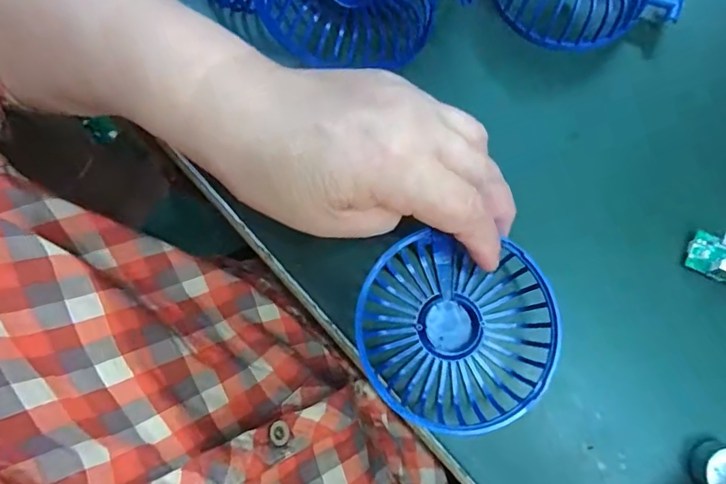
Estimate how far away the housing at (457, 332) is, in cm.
22.0
